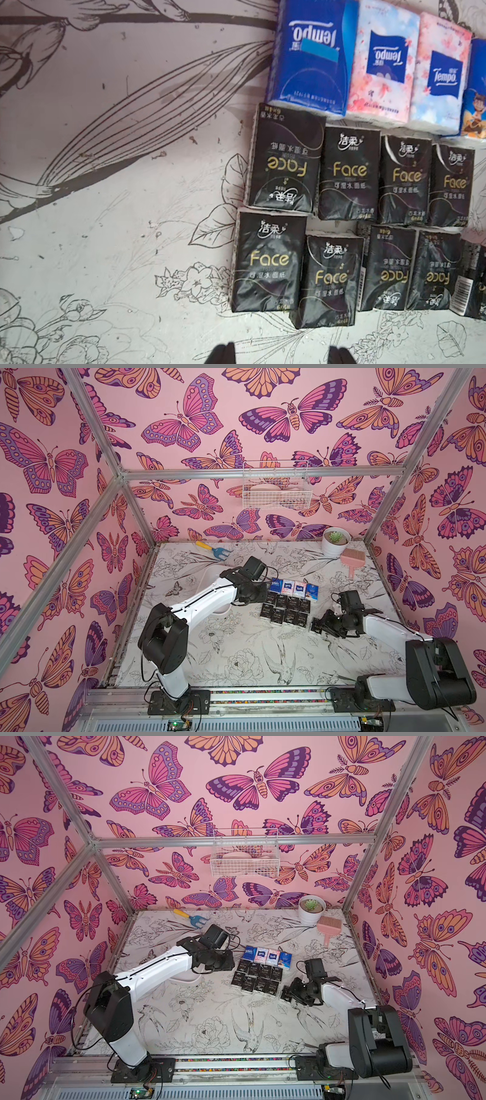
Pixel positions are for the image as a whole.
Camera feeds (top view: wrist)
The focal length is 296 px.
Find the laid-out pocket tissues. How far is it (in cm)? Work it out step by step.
Position in the image: (350, 178)
Opposite edges: (346, 220), (354, 128)
Size in the image = √((354 − 346)² + (220 − 128)²) = 92 px
Physical size ≈ 6.1 cm
Distance from the camera = focal length × physical size ÷ size in the image = 296 × 6.1 ÷ 92 = 19.6 cm
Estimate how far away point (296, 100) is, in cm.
18.3
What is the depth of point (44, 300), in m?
0.17
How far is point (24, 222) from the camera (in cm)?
16.5
